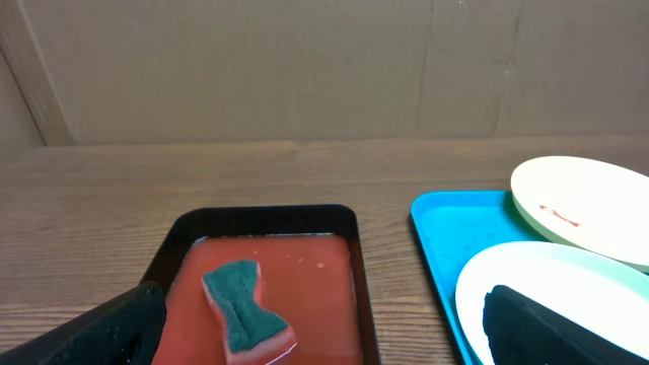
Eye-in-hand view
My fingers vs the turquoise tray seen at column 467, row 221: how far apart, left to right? 16.8 cm to the right
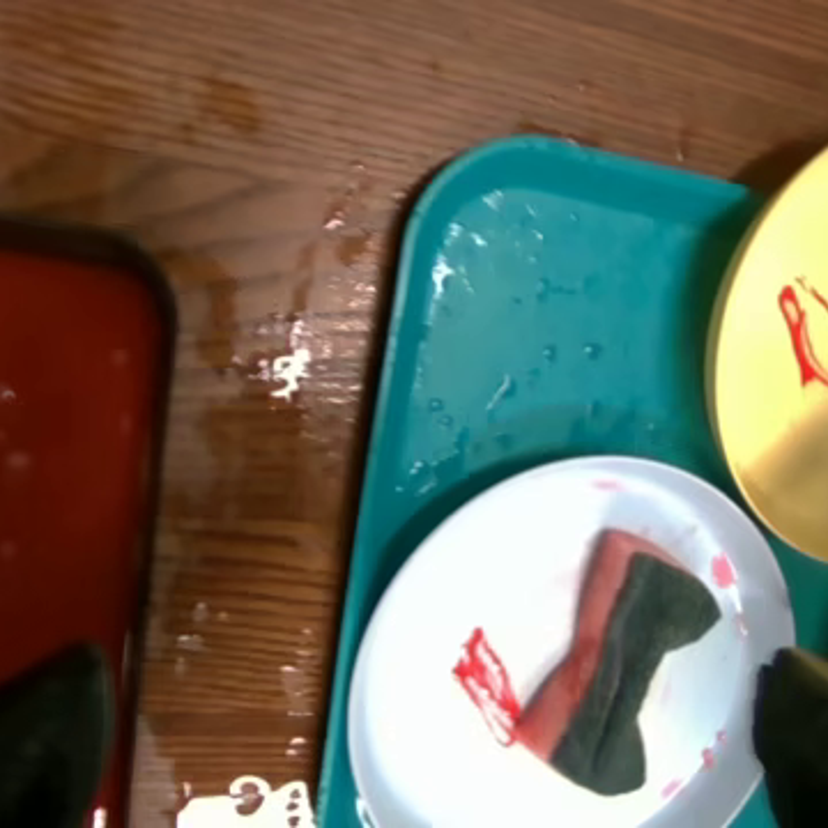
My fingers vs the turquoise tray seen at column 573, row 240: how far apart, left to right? 5.3 cm to the right
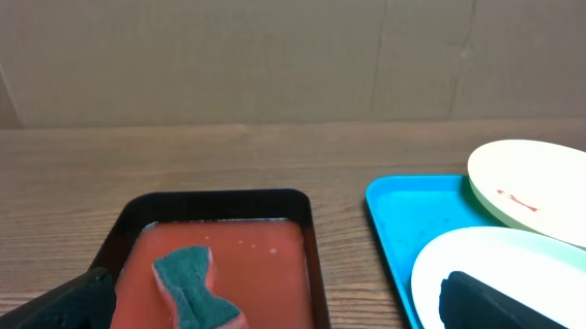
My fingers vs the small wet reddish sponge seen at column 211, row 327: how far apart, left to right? 4.6 cm to the left
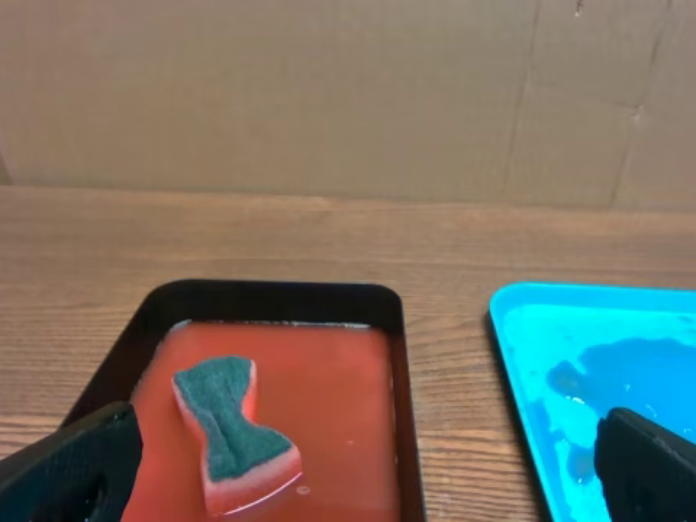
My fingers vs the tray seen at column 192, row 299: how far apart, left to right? 13.6 cm to the left
